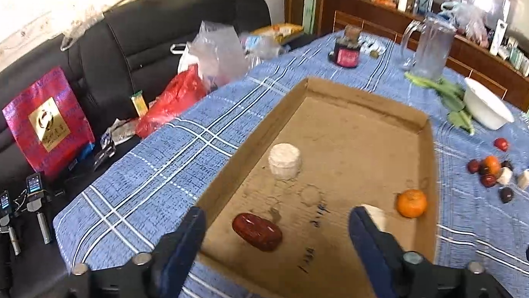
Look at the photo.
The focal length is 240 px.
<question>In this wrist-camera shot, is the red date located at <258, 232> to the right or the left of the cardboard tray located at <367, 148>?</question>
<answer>left</answer>
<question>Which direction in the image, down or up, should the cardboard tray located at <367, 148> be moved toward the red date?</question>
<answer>down</answer>
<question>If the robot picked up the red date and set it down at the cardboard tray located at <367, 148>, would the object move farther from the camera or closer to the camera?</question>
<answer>farther</answer>
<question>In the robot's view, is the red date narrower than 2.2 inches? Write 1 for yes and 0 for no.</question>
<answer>1</answer>
